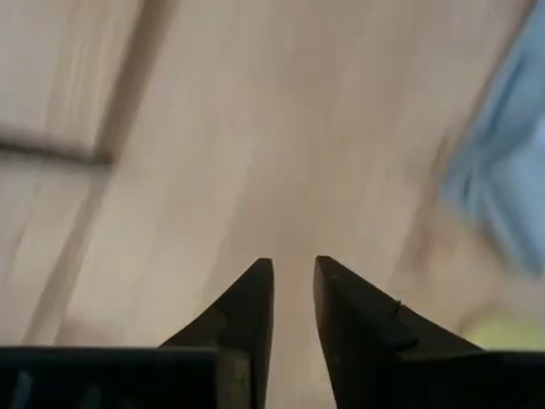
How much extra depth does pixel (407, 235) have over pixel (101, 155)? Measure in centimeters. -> 5.2 centimetres
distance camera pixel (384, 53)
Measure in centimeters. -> 30.8 centimetres
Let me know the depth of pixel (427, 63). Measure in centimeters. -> 31.7 centimetres
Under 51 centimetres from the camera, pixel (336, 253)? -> Yes
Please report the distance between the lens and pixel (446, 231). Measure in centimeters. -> 32.3 centimetres
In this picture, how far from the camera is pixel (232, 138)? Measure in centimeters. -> 28.3 centimetres
